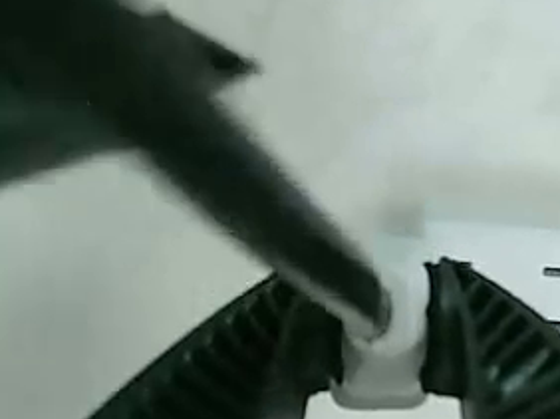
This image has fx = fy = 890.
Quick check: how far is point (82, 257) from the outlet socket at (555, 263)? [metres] 0.107 metres.
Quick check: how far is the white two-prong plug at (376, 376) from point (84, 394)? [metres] 0.100 metres.
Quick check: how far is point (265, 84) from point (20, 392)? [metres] 0.088 metres.
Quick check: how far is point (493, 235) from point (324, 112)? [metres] 0.054 metres.
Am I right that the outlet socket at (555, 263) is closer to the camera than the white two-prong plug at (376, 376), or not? No.
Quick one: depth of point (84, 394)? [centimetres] 21.1 centimetres.
